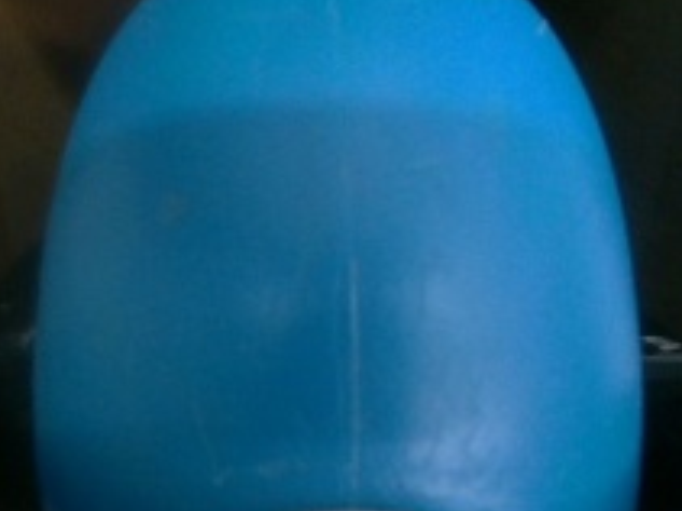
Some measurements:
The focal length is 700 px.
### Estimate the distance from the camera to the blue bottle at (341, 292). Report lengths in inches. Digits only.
2.5

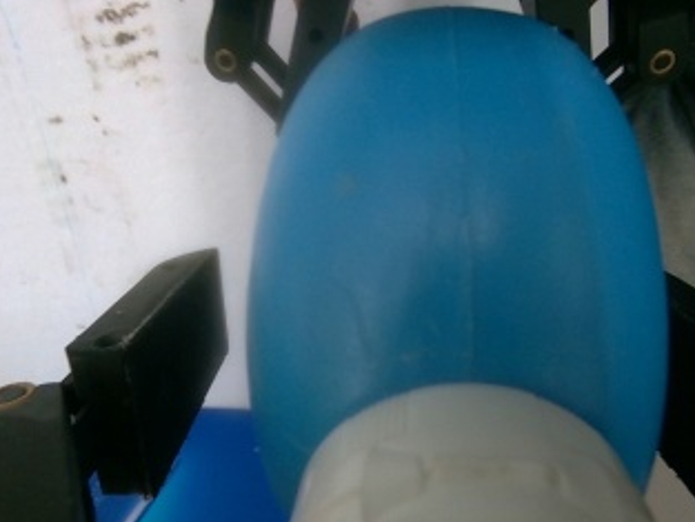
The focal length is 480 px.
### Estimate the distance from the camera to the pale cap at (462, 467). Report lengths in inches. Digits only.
1.9

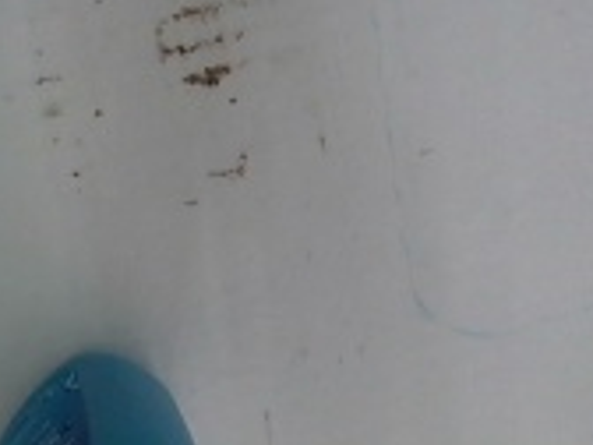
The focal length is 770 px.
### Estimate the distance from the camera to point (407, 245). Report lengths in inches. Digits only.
11.6

